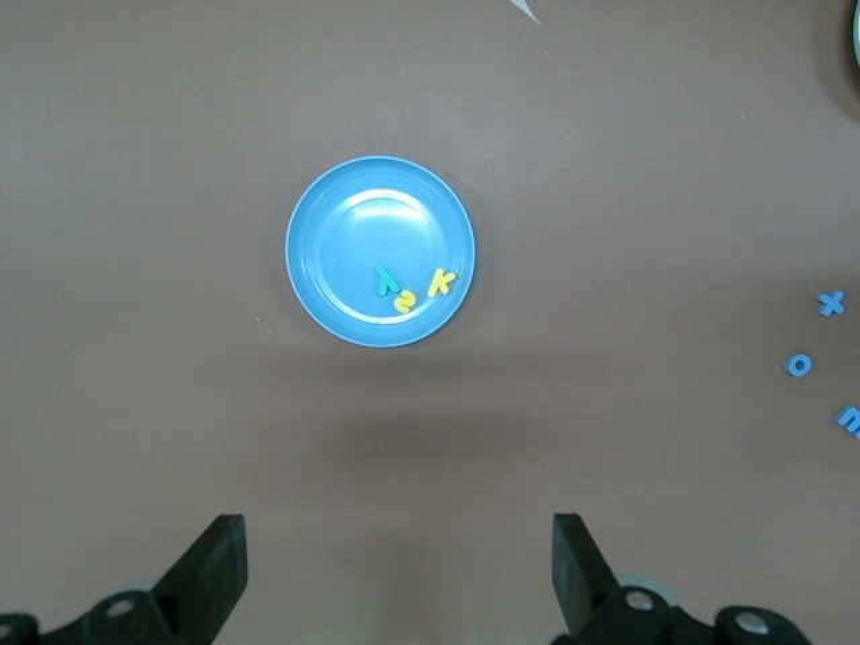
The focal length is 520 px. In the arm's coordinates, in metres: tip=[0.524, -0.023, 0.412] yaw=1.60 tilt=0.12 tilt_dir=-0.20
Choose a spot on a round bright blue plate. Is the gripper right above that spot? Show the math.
Round bright blue plate: pixel (336, 254)
Going straight down, the gripper lands at: (434, 311)
Offset right in the image ≈ -0.104 m
Offset up in the image ≈ 0.062 m
Image right, in the arm's axes = (cos(yaw), sin(yaw)) = (cos(1.60), sin(1.60)) = (-0.029, 1.000)
Image up, in the arm's axes = (-sin(yaw), cos(yaw)) = (-1.000, -0.029)
Move = offset right × image right + offset up × image up = -0.104 × (-0.029, 1.000) + 0.062 × (-1.000, -0.029) = (-0.059, -0.106) m
New position = tip + move = (0.524, -0.023) + (-0.059, -0.106) = (0.465, -0.129) m
Distance to move = √((-0.059)² + (-0.106)²) = 0.121 m
Lined up (within 0.02 m)? 0.121 ≥ 0.02, so no
